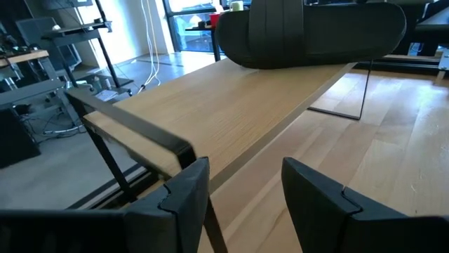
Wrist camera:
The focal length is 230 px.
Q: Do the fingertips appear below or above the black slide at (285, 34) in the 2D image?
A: The fingertips appear below the black slide at (285, 34) in the 2D image.
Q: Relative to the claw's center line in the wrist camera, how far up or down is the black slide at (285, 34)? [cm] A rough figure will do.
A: Looks like 7cm up.
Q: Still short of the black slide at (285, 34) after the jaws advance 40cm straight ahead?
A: No.
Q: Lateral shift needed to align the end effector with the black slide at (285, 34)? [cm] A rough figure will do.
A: 6cm to the right or so.
